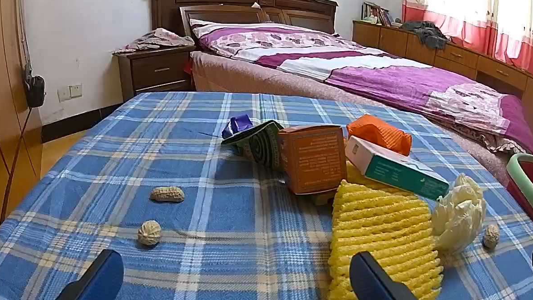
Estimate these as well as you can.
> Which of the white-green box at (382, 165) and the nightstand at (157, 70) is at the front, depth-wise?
the white-green box
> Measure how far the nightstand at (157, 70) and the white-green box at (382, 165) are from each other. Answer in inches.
65 in
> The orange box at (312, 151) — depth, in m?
0.20 m
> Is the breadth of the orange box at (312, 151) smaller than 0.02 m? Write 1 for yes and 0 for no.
0
